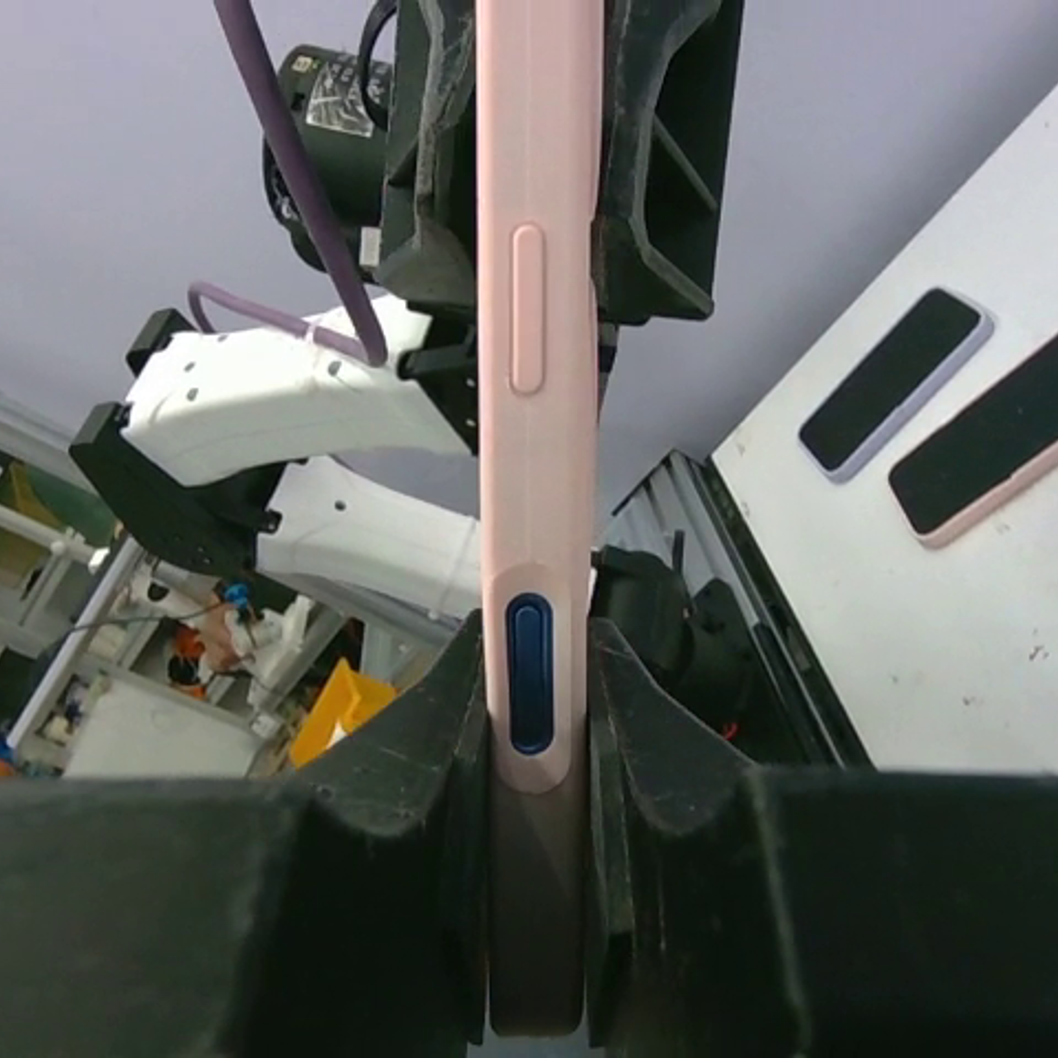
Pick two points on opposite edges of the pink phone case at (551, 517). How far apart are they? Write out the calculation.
Real size ≈ 1.2 cm
Edge pixels: (483, 517), (591, 517)
Apparent size = 591 - 483 = 108 px
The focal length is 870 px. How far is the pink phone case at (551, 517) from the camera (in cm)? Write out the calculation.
Depth = focal length * real size / apparent size = 870 * 1.2 / 108 = 9.7 cm
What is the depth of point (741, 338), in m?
0.778
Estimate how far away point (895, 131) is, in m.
0.690
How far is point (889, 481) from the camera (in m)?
0.570
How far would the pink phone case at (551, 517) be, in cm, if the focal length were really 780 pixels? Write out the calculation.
Depth = focal length * real size / apparent size = 780 * 1.2 / 108 = 8.7 cm
